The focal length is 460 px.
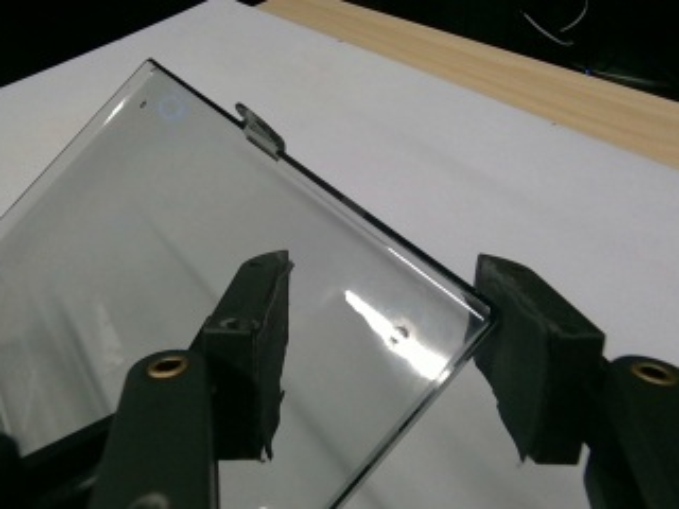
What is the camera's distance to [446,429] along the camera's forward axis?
16.7 cm

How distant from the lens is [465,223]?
232mm

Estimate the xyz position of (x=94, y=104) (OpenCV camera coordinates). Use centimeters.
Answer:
(-20.2, -12.3, 37.5)

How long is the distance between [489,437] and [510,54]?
335 millimetres

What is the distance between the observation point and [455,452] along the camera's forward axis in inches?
6.33

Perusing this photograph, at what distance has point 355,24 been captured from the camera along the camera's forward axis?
1.533 feet

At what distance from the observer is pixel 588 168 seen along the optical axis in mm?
248

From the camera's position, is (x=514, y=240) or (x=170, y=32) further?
(x=170, y=32)

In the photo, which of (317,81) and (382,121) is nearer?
(382,121)

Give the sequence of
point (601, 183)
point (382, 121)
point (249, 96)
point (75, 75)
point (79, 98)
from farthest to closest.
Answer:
point (75, 75), point (79, 98), point (249, 96), point (382, 121), point (601, 183)

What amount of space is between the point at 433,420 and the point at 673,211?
0.520 ft

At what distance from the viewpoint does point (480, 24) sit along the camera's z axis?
1312 millimetres

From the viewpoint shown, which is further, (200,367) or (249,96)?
(249,96)

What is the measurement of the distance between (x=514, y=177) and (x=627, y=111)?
0.130m

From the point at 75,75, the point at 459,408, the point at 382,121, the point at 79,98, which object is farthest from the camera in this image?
the point at 75,75

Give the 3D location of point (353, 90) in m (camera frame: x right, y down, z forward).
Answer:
(0.010, -0.119, 0.335)

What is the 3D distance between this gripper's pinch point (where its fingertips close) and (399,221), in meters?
0.131

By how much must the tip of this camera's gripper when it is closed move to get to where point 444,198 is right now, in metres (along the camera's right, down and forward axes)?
(0.048, -0.036, 0.134)

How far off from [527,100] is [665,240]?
0.166 metres

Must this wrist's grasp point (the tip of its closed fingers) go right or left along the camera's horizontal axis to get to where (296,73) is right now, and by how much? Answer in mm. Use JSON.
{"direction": "left", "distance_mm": 42}

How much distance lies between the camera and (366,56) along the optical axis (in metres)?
0.370

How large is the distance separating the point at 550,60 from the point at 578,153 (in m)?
1.417

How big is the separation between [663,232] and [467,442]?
0.138m

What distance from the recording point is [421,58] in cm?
40.0

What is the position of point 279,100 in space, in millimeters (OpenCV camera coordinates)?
(-45, -113, 339)

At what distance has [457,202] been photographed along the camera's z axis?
24.4 cm

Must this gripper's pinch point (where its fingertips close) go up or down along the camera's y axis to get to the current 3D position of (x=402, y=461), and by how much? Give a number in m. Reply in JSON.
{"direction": "down", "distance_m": 0.066}
